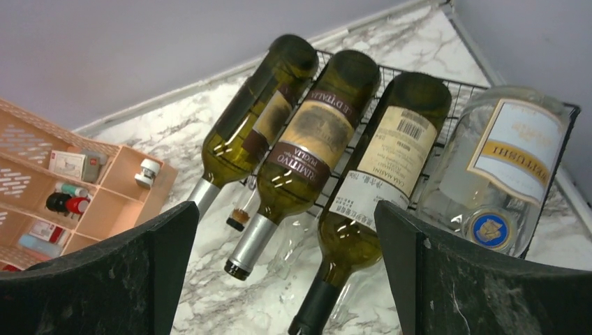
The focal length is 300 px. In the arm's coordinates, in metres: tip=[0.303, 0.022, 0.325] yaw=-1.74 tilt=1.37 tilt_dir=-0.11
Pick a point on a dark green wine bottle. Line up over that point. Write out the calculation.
Dark green wine bottle: pixel (243, 132)
Going straight down, the gripper lands at: (343, 264)
Error right in the picture ~ -0.105 m
Error up in the picture ~ 0.155 m
Picture right, in the arm's axes = (cos(yaw), sin(yaw)) = (cos(-1.74), sin(-1.74)) = (-0.168, -0.986)
Picture up, in the arm's axes = (-sin(yaw), cos(yaw)) = (0.986, -0.168)
Move = error right * picture right + error up * picture up = -0.105 * (-0.168, -0.986) + 0.155 * (0.986, -0.168) = (0.170, 0.077) m
New position = tip + move = (0.303, 0.022) + (0.170, 0.077) = (0.473, 0.099) m
Distance to move = sqrt(0.170**2 + 0.077**2) = 0.187 m
Lined up to begin with (within 0.02 m)? 0.187 >= 0.02, so no
